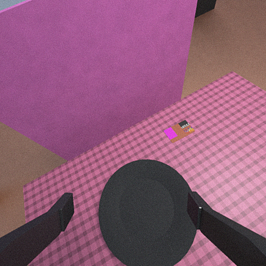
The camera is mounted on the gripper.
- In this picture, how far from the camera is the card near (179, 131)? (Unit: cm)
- 47.2cm.
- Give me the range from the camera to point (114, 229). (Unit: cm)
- 35.7cm.
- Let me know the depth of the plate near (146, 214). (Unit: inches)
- 14.4in.
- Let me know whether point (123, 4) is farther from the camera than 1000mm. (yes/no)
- No.
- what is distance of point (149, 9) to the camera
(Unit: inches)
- 19.9in.
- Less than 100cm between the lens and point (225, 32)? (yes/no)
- No.
